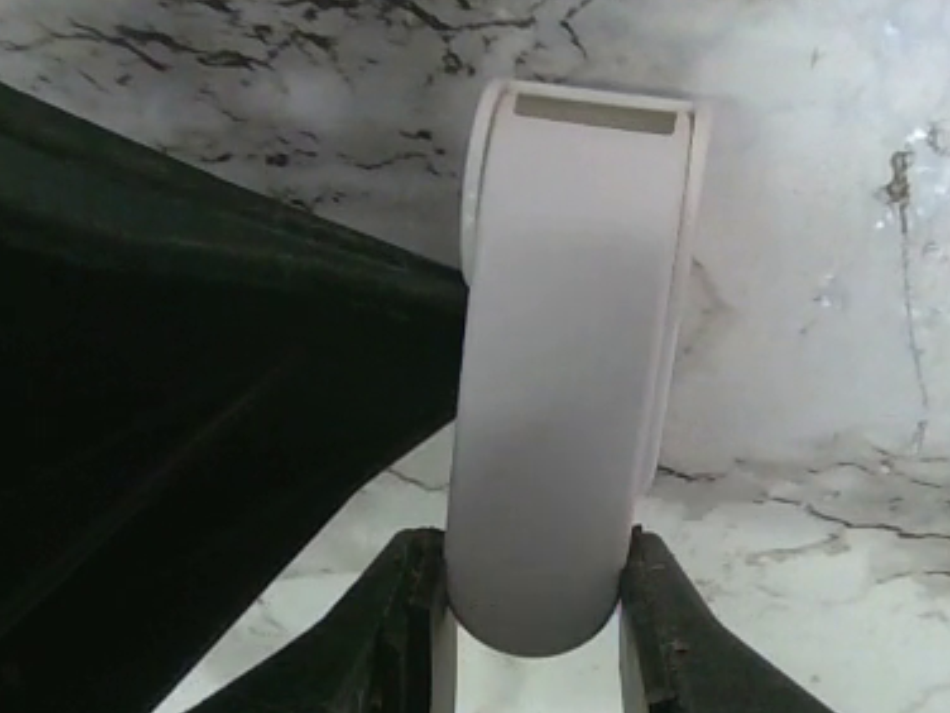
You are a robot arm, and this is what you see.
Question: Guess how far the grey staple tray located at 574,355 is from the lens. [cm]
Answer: 12.2 centimetres.

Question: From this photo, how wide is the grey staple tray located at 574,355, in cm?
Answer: 2.4 centimetres.

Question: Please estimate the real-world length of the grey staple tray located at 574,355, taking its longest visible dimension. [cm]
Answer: 6.8 centimetres.

